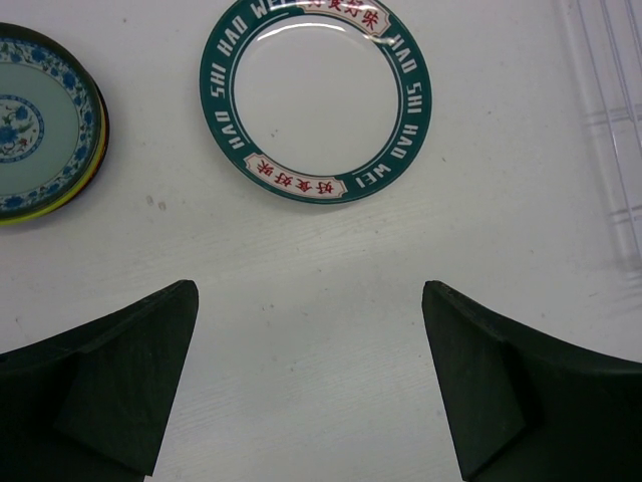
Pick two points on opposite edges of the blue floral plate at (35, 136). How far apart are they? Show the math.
True size ≈ 12.9 cm
Opposite edges: (51, 40), (51, 204)
Size in pixels = 204 - 40 = 164 px
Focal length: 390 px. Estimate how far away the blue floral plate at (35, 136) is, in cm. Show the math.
Depth = focal length * true size / size in pixels = 390 * 12.9 / 164 = 30.7 cm
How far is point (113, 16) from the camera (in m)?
0.34
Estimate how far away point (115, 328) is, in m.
0.10
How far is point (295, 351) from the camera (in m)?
0.34
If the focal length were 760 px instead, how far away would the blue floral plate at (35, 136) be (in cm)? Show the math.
Depth = focal length * true size / size in pixels = 760 * 12.9 / 164 = 59.8 cm
